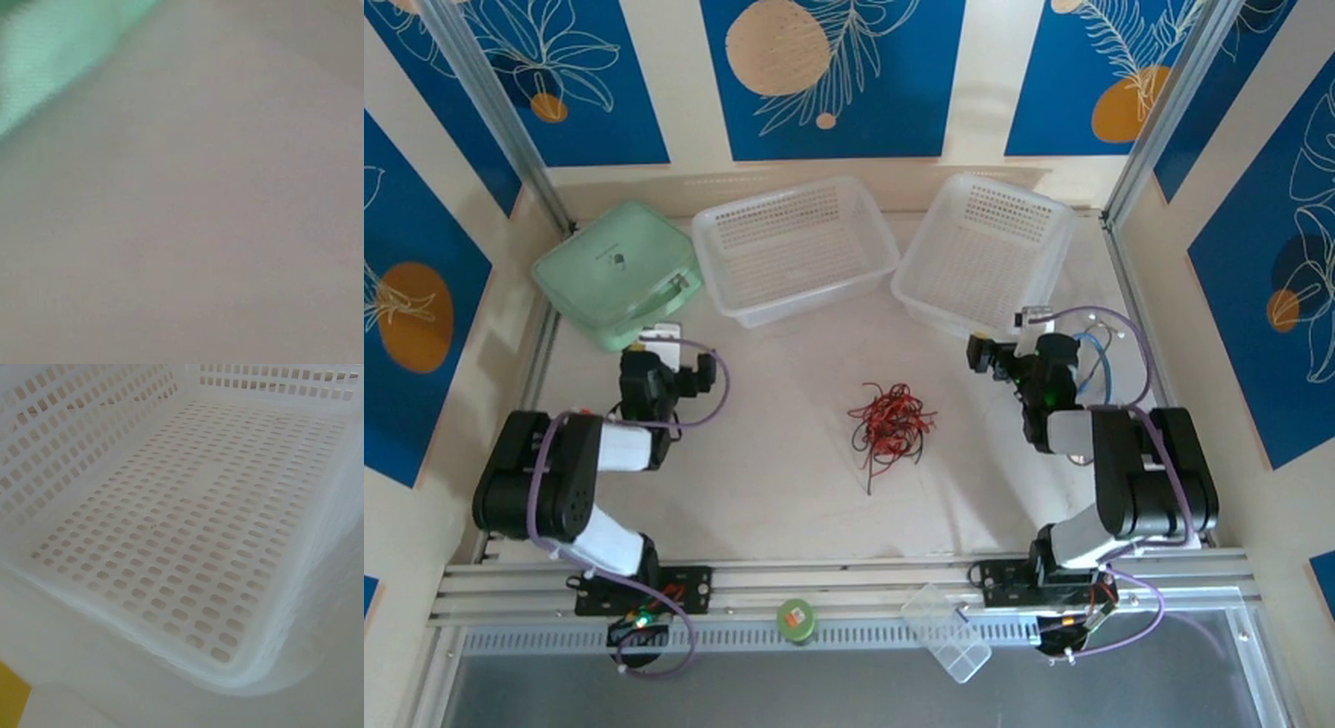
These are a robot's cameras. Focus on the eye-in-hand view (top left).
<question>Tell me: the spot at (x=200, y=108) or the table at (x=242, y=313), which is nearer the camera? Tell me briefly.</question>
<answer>The table at (x=242, y=313) is closer to the camera.</answer>
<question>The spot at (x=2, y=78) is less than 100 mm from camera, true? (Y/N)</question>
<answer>N</answer>
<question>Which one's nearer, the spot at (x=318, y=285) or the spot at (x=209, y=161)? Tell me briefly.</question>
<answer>The spot at (x=318, y=285) is nearer.</answer>
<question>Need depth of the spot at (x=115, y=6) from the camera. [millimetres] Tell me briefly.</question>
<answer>The camera is 201 mm from the spot at (x=115, y=6).</answer>
